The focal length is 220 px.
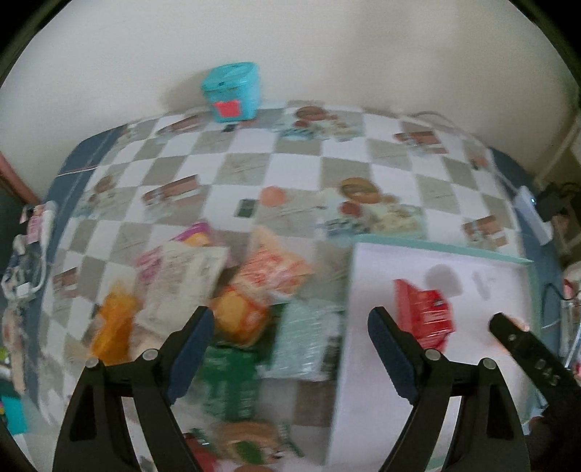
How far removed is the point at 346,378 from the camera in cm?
16.9

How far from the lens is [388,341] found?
0.276 ft

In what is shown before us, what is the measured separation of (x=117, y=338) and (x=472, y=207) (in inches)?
18.45

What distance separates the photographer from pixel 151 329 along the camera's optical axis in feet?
0.49

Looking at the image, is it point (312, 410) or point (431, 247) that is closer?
point (312, 410)

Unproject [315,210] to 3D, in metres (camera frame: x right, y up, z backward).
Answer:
(0.029, 0.043, -0.242)

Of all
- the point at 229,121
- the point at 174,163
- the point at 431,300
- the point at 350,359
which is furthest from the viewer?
the point at 229,121

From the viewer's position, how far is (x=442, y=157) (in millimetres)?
279

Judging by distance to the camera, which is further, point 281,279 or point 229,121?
point 229,121

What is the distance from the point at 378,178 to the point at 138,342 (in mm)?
321

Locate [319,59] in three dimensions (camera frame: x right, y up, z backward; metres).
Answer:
(0.048, 0.309, -0.262)

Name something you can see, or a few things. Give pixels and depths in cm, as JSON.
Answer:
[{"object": "teal box", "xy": [232, 91], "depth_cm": 25.8}, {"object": "red snack packet", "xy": [425, 312], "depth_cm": 14.2}]

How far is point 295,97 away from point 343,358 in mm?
402

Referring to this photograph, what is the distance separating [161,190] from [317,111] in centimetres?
27.6

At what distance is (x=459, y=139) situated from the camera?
0.29 m

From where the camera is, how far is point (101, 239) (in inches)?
9.52

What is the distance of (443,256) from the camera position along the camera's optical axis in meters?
0.20

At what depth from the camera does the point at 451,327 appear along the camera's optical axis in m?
0.14
